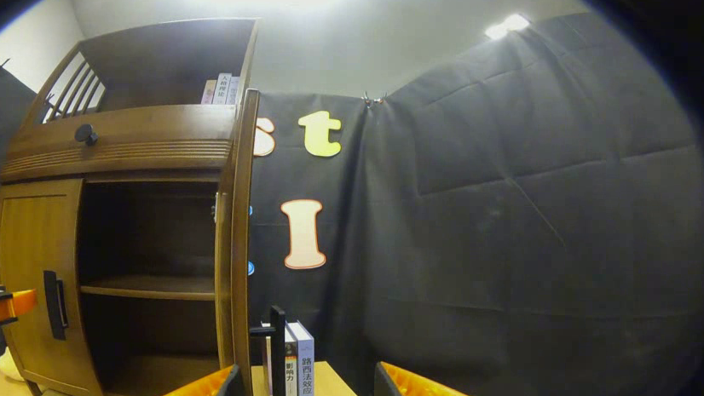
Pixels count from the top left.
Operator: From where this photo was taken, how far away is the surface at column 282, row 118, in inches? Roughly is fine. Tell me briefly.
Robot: The camera is separated from the surface at column 282, row 118 by 52 inches.
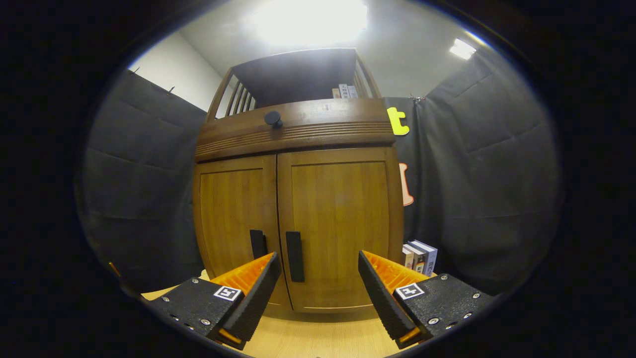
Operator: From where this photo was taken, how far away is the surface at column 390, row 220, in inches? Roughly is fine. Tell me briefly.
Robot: The camera is separated from the surface at column 390, row 220 by 13 inches.
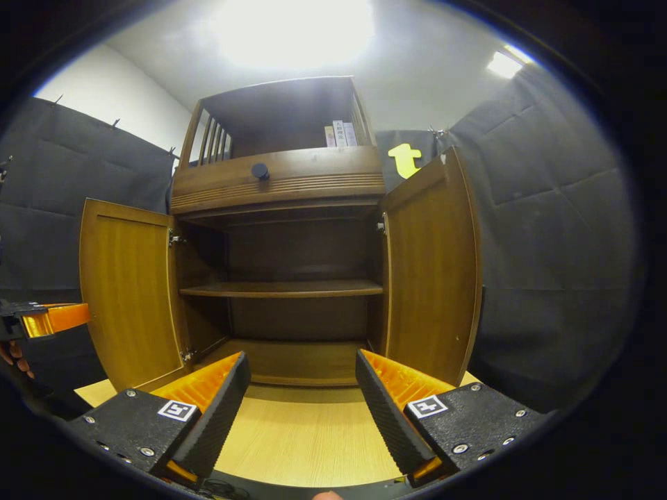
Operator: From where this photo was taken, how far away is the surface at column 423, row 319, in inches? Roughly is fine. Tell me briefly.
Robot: The camera is separated from the surface at column 423, row 319 by 13 inches.
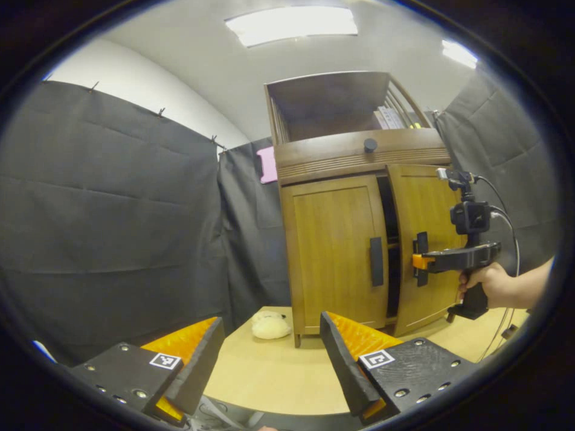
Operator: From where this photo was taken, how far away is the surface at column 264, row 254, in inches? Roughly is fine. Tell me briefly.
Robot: The camera is separated from the surface at column 264, row 254 by 60 inches.
